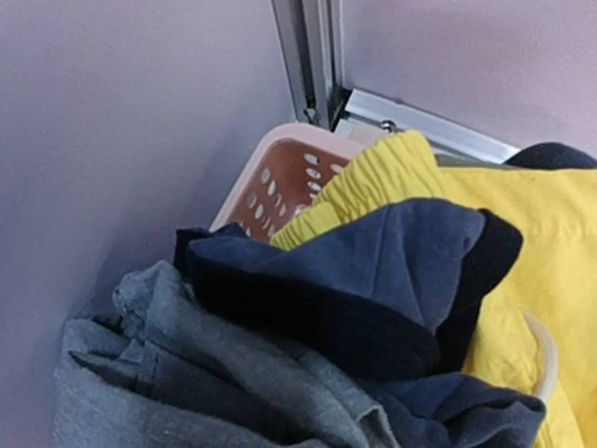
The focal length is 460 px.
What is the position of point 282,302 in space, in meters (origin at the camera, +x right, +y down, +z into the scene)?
(-0.004, 0.019, 0.108)

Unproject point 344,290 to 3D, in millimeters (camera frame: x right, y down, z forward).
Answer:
(10, 15, 103)

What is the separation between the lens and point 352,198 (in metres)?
0.155

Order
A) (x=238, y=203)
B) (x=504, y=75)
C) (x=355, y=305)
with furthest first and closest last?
(x=504, y=75) > (x=238, y=203) > (x=355, y=305)

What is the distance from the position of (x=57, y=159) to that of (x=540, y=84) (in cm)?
26.0

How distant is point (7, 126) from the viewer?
0.113 meters

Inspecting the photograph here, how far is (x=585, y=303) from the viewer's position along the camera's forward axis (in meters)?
0.139

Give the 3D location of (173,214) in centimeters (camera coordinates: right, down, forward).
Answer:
(-6.4, -0.5, 23.3)

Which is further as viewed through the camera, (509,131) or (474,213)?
(509,131)

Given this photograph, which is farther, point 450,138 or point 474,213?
point 450,138

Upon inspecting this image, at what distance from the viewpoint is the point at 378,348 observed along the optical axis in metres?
0.107

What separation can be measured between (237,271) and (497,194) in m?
0.099

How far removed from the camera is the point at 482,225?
0.366ft

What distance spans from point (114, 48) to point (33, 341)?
11.4cm

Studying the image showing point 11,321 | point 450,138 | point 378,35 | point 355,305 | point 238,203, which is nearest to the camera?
point 355,305

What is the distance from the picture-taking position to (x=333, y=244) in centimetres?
11.2

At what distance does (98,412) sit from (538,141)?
308 millimetres

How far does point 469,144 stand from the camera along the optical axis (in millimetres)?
315

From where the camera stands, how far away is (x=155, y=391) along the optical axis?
0.371ft

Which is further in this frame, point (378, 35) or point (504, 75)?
point (378, 35)

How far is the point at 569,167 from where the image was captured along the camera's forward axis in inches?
5.98

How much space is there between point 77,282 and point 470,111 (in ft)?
0.878

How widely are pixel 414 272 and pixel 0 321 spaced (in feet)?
0.438
